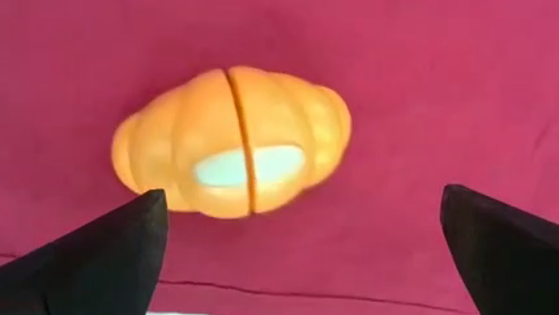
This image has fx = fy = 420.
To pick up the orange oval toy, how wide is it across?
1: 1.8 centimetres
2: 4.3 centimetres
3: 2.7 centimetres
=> 2
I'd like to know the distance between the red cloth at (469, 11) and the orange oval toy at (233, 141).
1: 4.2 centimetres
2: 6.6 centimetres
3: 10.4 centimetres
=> 3
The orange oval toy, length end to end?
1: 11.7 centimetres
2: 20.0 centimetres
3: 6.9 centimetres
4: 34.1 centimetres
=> 3
